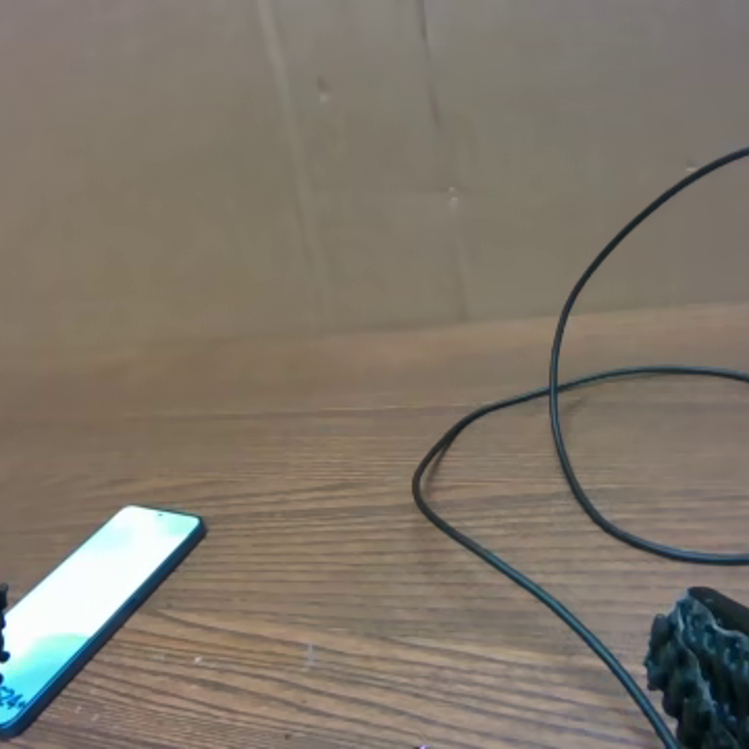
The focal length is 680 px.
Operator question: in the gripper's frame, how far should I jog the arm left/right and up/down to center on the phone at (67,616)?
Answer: left 6.2 inches, down 8.4 inches
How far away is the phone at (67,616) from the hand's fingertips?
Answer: about 13.4 inches
